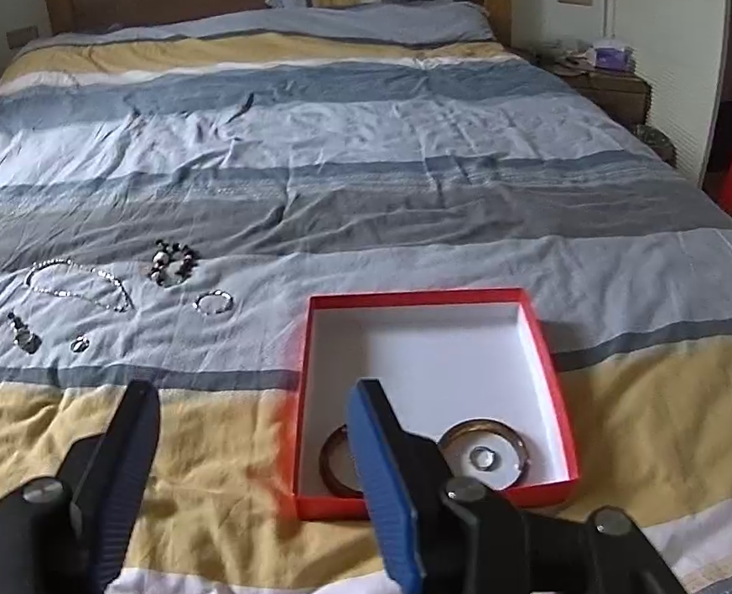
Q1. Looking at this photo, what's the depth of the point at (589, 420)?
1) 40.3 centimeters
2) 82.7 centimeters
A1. 1

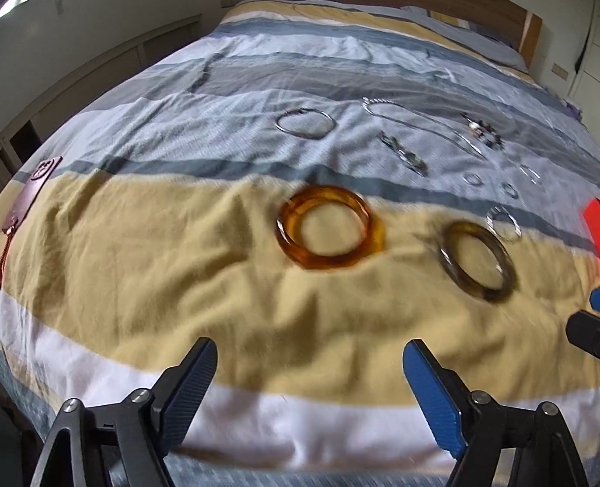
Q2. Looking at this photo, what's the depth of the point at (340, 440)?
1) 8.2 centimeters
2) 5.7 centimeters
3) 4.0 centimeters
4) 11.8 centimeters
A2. 4

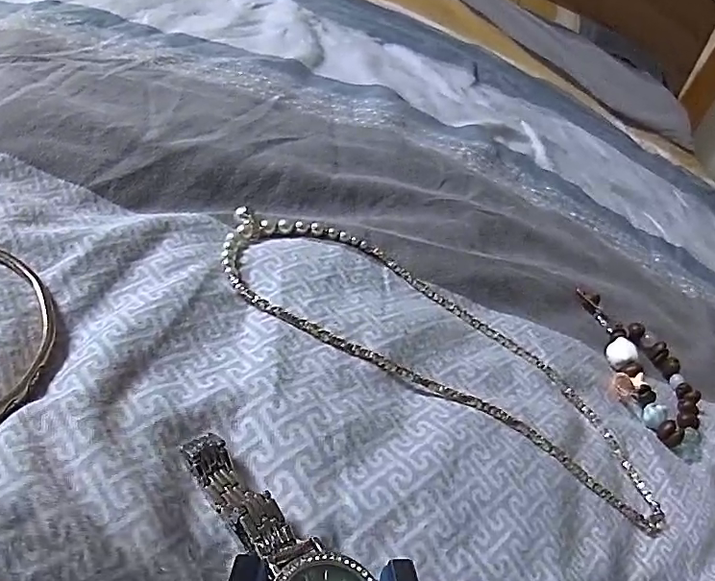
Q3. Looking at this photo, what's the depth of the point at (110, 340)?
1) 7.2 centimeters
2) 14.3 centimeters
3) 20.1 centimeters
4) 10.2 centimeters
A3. 2

